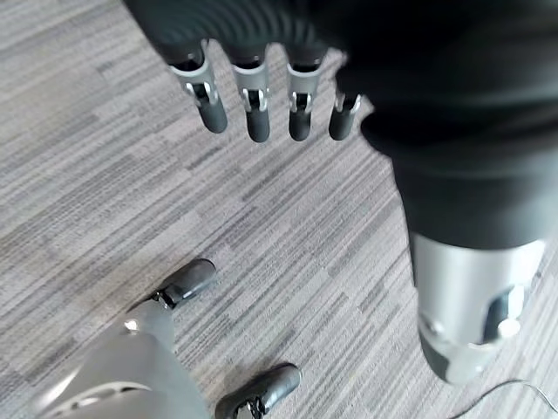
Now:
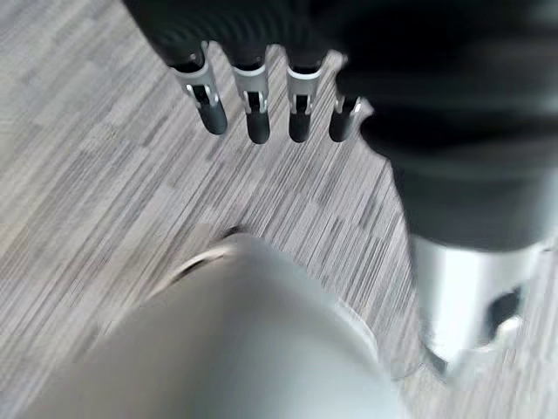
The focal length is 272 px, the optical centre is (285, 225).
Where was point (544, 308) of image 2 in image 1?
out of view
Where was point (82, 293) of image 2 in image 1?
[72, 297]
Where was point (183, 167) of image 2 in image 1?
[214, 200]
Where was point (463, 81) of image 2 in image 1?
on the gripper
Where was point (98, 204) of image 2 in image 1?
[120, 211]
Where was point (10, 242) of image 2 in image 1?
[19, 222]
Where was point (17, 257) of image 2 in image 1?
[20, 240]
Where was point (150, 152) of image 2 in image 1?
[188, 176]
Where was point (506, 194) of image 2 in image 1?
on the gripper
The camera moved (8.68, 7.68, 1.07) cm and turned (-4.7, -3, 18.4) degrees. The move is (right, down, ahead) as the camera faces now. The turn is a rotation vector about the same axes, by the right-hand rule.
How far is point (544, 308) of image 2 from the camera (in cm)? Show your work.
In image 1: out of view, so can't triangulate
Depth by eye ≈ 74.8 cm
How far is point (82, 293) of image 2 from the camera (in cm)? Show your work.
In image 1: (72, 297)
Lens distortion: small
With the camera's turn undone = (72, 297) rotated by (4.7, 3, -18.4) degrees = (127, 329)
Parallax in x = 127 - 82 = 45 px
Pixels from centre = 127 - 285 = -158 px
Depth = (focal length * move right - pixels from centre * move ahead) / parallax = (272 * 8.68 - (-158) * 1.07) / 45 = (2360.96 - (-169.06)) / 45 = 2530.02 / 45 = 56.2 cm
